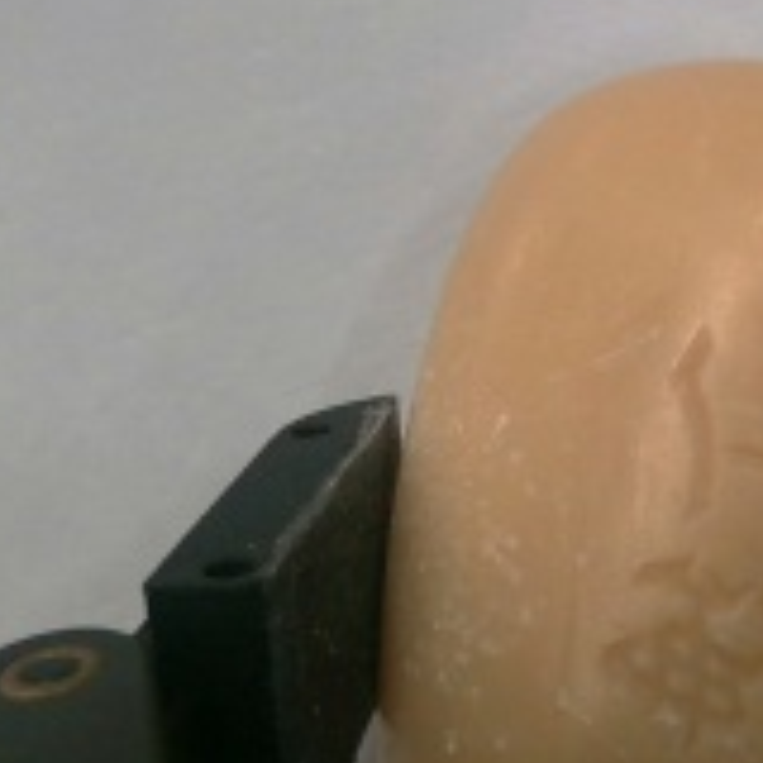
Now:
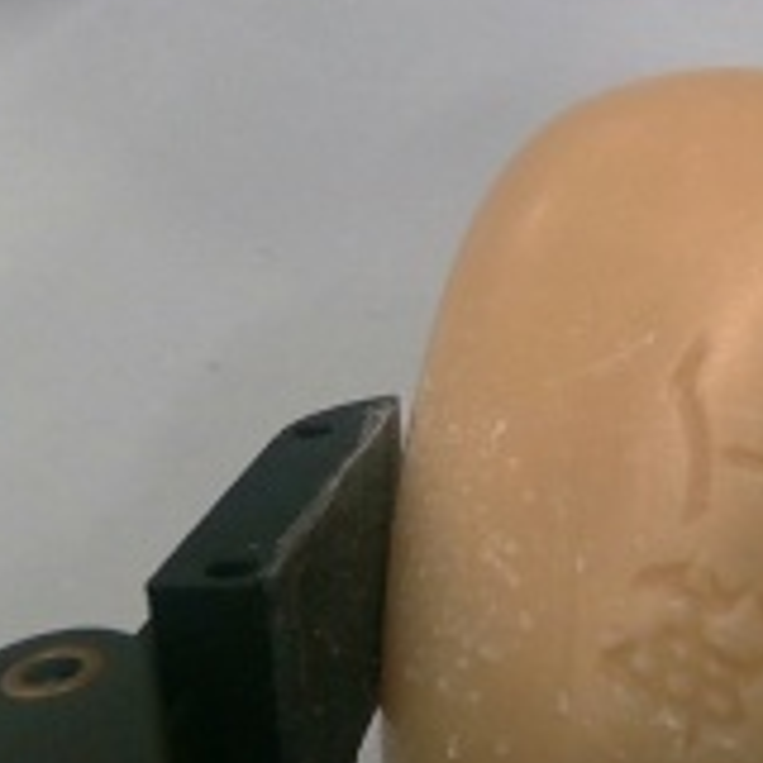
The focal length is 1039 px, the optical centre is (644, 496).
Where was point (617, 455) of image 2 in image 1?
moved
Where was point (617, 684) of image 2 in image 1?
moved
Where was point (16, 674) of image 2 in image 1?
on the gripper
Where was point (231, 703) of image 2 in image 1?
on the gripper
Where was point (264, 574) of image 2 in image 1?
on the gripper
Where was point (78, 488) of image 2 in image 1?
out of view
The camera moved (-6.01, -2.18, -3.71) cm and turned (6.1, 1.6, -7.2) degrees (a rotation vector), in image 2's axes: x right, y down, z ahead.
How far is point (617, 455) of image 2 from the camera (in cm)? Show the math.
Same point in image 1: it moved, so can't triangulate
Depth by eye ≈ 8.2 cm
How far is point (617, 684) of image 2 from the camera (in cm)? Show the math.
Same point in image 1: it moved, so can't triangulate
Depth by eye ≈ 7.9 cm
